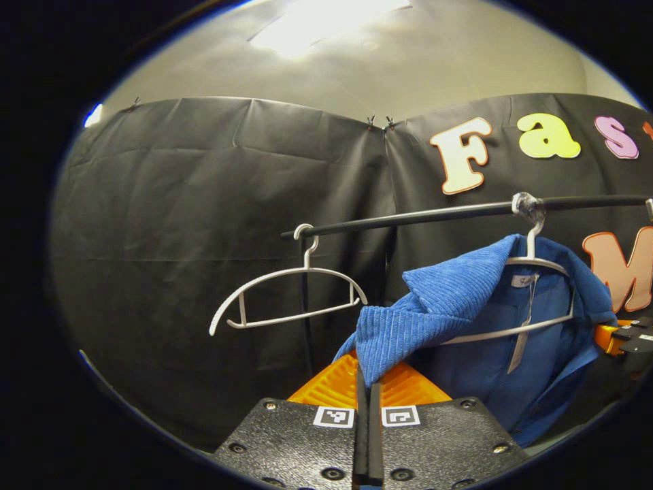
Check whether the camera can see a rail. Write 1 for yes and 0 for no.
1

